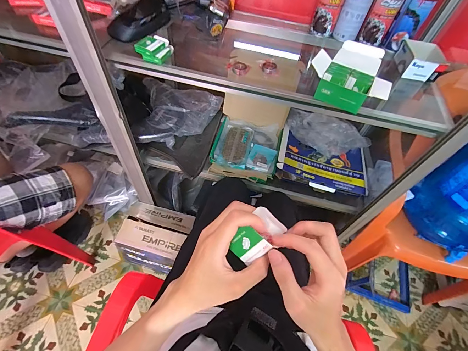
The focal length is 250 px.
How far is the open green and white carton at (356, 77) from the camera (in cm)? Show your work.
Endpoints: (317, 86), (392, 86)
True size ~ 16.1 cm
Size in pixels = 392 - 317 = 75 px
Depth = focal length * true size / size in pixels = 250 * 16.1 / 75 = 53.7 cm
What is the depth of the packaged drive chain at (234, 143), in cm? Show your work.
Endpoints: (239, 124), (223, 166)
True size ~ 16.4 cm
Size in pixels = sqrt((239 - 223)**2 + (166 - 124)**2) = 45 px
Depth = focal length * true size / size in pixels = 250 * 16.4 / 45 = 91.1 cm
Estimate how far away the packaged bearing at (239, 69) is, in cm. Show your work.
Endpoints: (228, 63), (246, 72)
True size ~ 4.5 cm
Size in pixels = sqrt((246 - 228)**2 + (72 - 63)**2) = 20 px
Depth = focal length * true size / size in pixels = 250 * 4.5 / 20 = 56.2 cm
